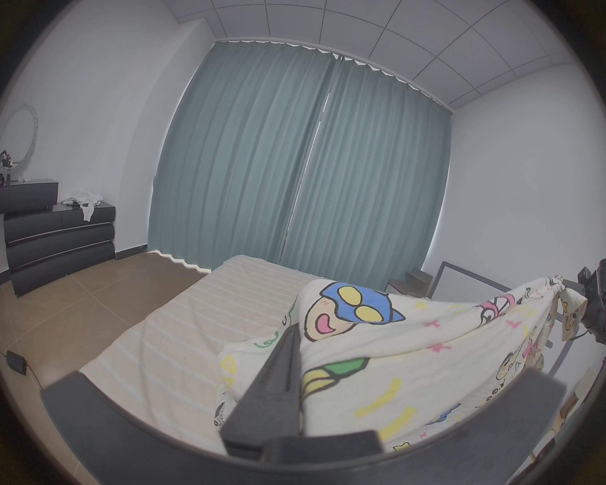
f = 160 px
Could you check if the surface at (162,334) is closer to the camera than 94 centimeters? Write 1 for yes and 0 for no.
1
